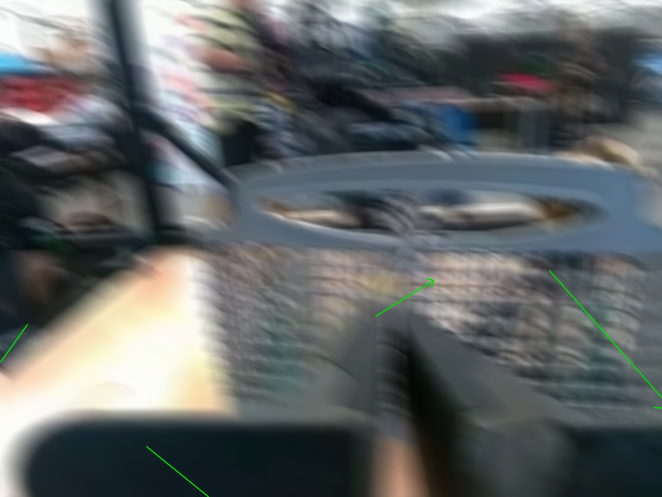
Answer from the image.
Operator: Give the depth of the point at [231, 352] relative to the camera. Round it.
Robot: 1 ft
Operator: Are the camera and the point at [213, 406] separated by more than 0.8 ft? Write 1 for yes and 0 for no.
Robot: 1
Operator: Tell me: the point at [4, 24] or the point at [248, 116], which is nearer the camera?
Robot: the point at [248, 116]
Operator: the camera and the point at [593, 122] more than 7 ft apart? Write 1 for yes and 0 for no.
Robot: 1
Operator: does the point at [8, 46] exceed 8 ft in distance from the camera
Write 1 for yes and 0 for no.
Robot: 1
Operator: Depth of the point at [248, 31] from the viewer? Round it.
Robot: 8 ft
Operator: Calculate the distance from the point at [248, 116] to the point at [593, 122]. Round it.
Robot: 12 ft
